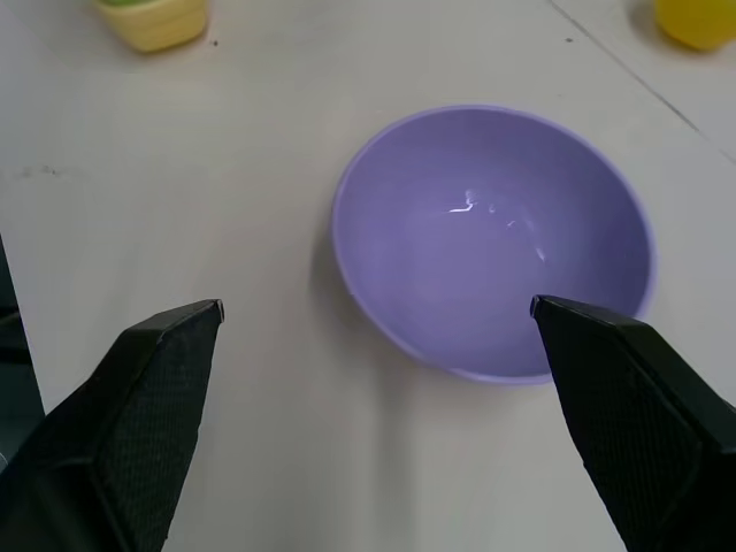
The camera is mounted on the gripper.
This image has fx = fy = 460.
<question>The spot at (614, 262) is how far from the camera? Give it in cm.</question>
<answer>20.2</answer>
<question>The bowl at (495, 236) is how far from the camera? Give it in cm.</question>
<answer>23.5</answer>
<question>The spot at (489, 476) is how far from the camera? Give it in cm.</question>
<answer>18.7</answer>
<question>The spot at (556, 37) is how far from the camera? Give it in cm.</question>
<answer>32.6</answer>
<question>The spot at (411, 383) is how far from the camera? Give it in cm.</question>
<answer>20.5</answer>
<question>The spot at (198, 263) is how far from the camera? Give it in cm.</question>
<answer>23.2</answer>
